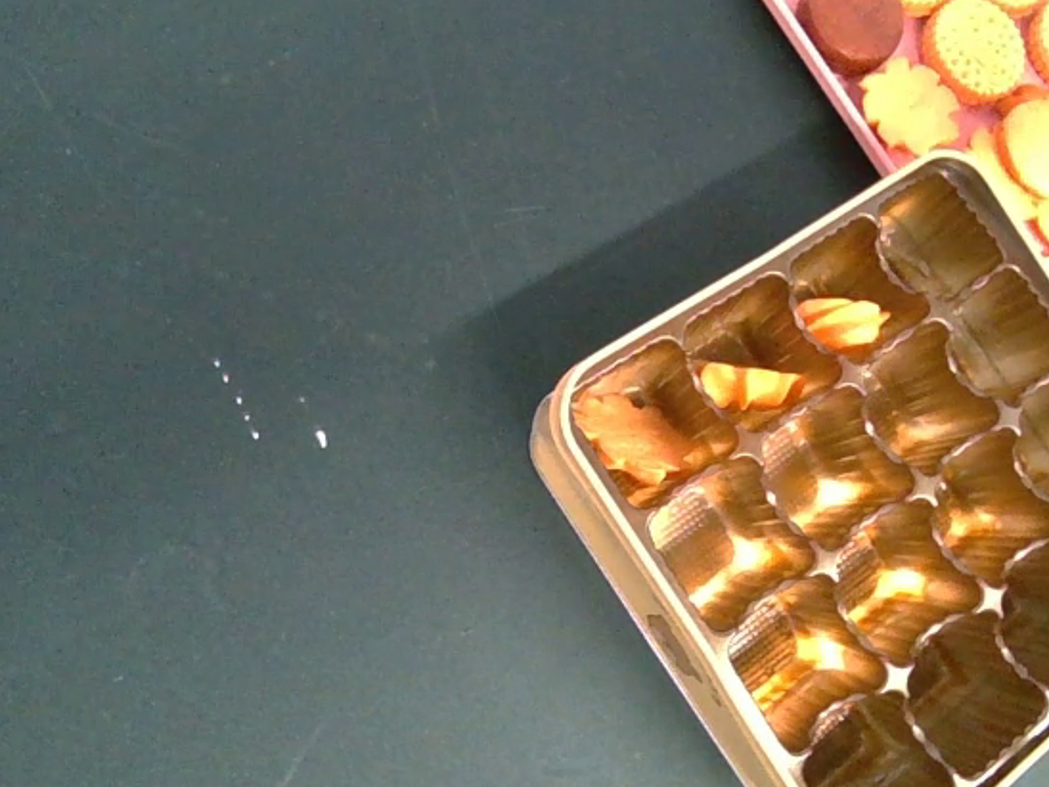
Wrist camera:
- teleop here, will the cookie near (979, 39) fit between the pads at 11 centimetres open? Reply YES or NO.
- YES.
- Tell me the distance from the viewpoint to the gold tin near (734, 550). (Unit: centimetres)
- 28.1 centimetres.
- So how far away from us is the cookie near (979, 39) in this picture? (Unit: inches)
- 14.0 inches.
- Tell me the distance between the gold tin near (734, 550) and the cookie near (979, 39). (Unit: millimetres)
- 248 millimetres.
